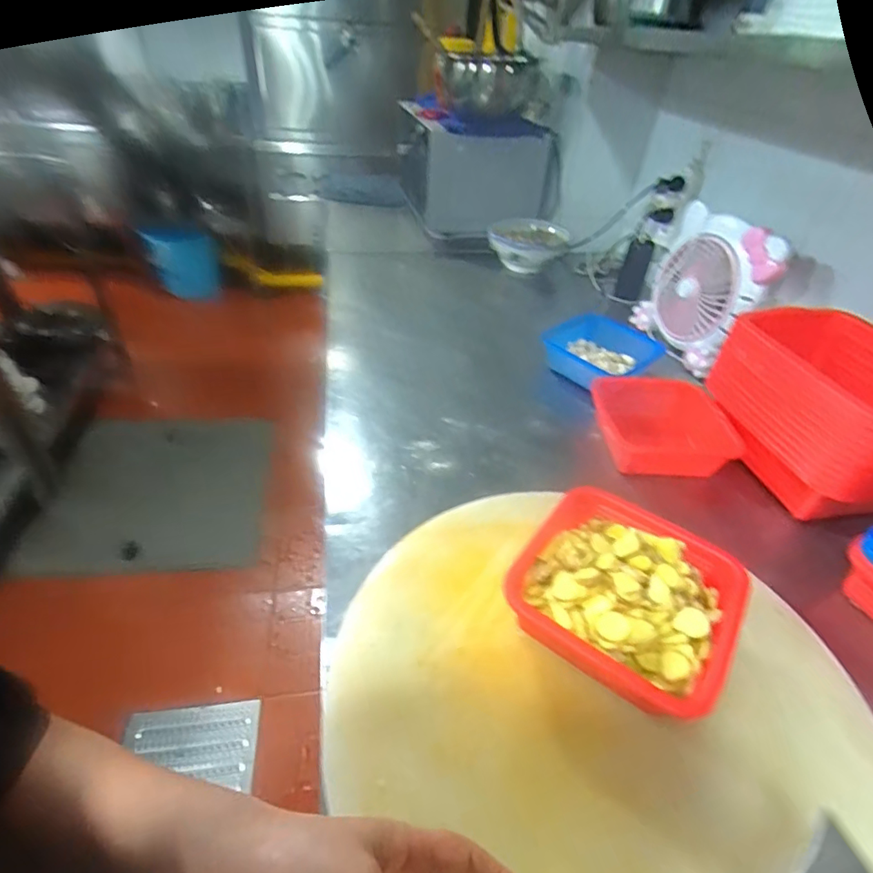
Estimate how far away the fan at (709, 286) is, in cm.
92.3
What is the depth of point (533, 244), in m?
1.262
